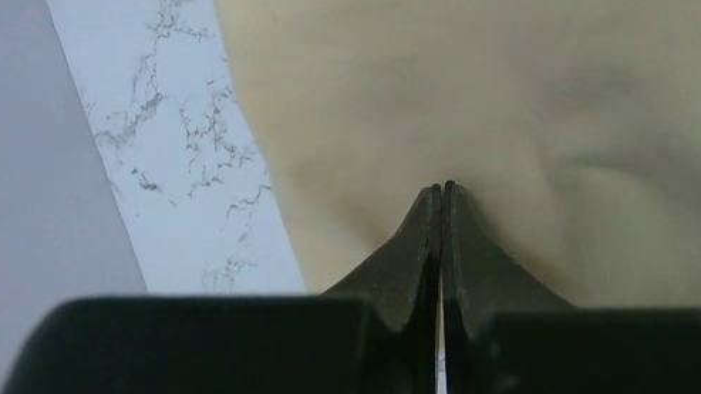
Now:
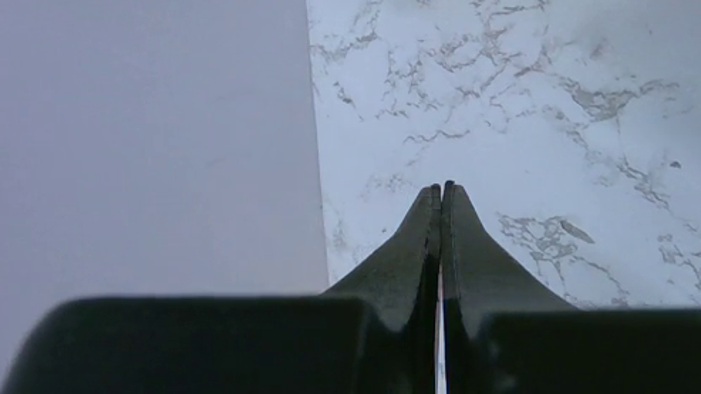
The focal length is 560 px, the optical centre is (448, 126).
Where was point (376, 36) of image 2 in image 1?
[161, 96]
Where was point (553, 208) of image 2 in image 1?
hidden
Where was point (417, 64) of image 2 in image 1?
[214, 113]
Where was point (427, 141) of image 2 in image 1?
[252, 204]
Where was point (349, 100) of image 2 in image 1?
[153, 186]
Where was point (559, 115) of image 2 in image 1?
hidden
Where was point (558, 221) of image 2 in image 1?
hidden
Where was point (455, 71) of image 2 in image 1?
hidden
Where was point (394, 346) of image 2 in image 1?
on the gripper
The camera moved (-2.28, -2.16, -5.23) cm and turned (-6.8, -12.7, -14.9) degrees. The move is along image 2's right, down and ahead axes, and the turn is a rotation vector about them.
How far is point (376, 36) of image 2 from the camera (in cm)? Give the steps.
Same point in image 1: (161, 96)
Lens distortion: small
Corrected for the turn = (161, 96) rotated by (6.8, 12.7, 14.9) degrees = (323, -19)
Shift in y = -19 - 36 = -55 px
Pixels from centre = -19 - 126 = -145 px
Depth = (focal length × move down - pixels from centre × move ahead) / shift = (560 × (-2.16) - (-145) × (-5.23)) / (-55) = (-1209.6 - 758.35) / (-55) = -1967.95 / (-55) = 35.8 cm
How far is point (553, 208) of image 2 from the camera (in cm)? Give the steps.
Same point in image 1: hidden, so can't triangulate
Depth ≈ 26.0 cm
